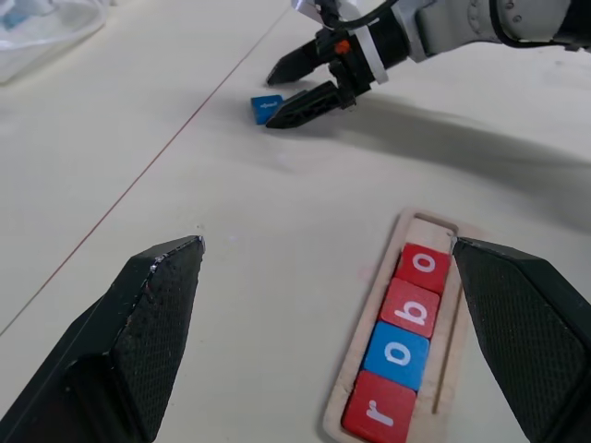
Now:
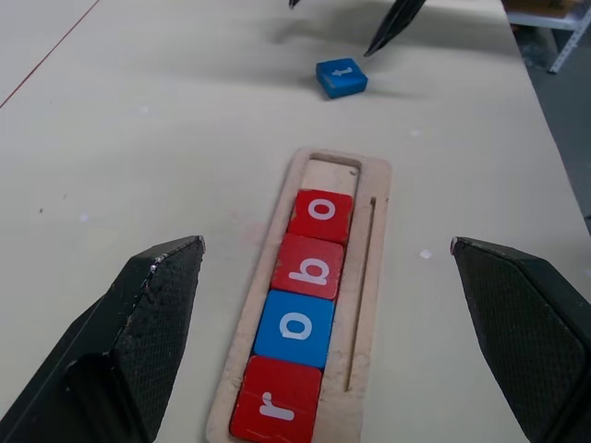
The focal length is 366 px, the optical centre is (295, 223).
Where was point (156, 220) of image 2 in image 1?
[289, 249]
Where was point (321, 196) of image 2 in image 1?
[424, 251]
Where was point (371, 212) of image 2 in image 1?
hidden
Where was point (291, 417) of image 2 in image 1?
[391, 424]
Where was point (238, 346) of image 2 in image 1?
[350, 361]
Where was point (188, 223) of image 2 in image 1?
[313, 256]
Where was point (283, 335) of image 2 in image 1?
[387, 359]
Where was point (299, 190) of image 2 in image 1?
[406, 243]
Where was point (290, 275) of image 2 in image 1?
[395, 312]
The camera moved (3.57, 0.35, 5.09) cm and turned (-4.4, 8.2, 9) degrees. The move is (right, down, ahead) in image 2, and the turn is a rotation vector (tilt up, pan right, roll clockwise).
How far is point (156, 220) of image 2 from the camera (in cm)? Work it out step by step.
Match in image 1: (289, 249)
Lens distortion: small
With the camera's turn undone = (289, 249) rotated by (4.4, -8.2, -9) degrees = (238, 226)
Shift in x = 238 - 156 = 82 px
Pixels from centre = 238 - 295 = -57 px
Depth = (focal length * move right - pixels from centre * move ahead) / shift = (366 * 3.57 - (-57) * 5.09) / 82 = (1306.62 - (-290.13)) / 82 = 1596.75 / 82 = 19.5 cm
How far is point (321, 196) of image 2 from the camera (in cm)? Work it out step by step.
Match in image 1: (424, 251)
Lens distortion: small
With the camera's turn undone = (424, 251) rotated by (4.4, -8.2, -9) degrees = (368, 207)
Shift in x = 368 - 321 = 47 px
Pixels from centre = 368 - 295 = 73 px
Depth = (focal length * move right - pixels from centre * move ahead) / shift = (366 * 3.57 - 73 * 5.09) / 47 = (1306.62 - 371.57) / 47 = 935.05 / 47 = 19.9 cm
